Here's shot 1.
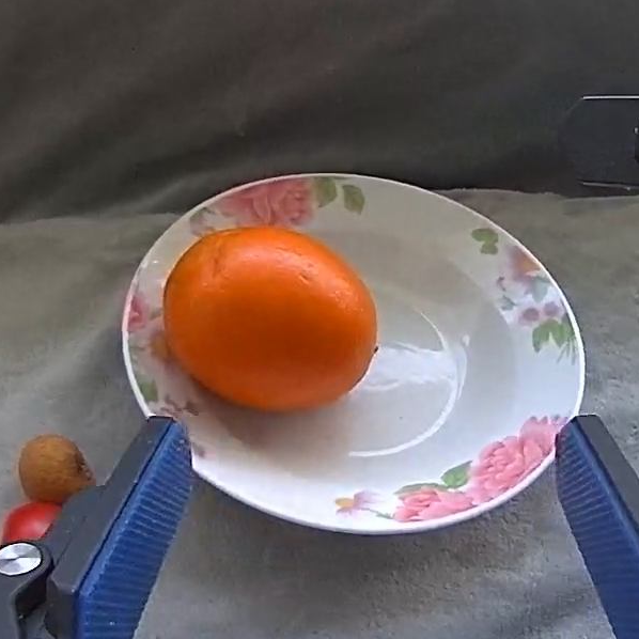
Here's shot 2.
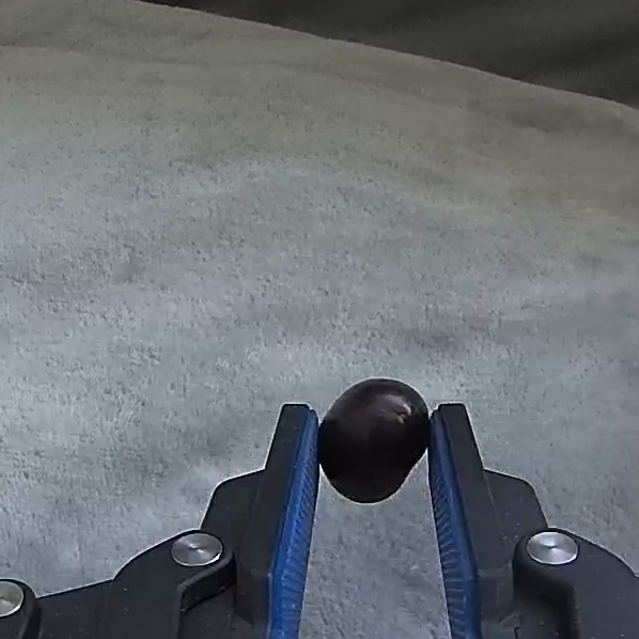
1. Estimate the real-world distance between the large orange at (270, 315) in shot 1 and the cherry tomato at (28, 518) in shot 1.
about 10.1 centimetres
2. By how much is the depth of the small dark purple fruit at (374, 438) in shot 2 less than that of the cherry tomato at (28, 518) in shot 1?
5.8 centimetres
